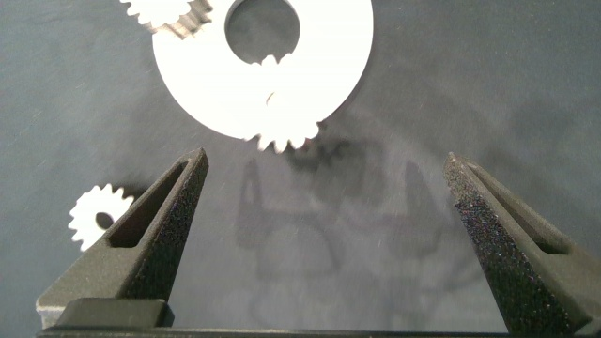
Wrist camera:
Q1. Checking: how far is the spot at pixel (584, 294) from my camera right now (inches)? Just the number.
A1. 2.6

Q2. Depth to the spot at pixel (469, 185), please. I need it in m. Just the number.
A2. 0.105

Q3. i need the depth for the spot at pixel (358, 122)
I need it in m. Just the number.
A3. 0.198

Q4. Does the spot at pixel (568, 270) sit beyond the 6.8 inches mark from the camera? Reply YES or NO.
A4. NO

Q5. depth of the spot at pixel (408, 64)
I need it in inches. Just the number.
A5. 7.7

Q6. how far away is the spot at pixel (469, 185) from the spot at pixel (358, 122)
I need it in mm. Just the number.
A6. 102

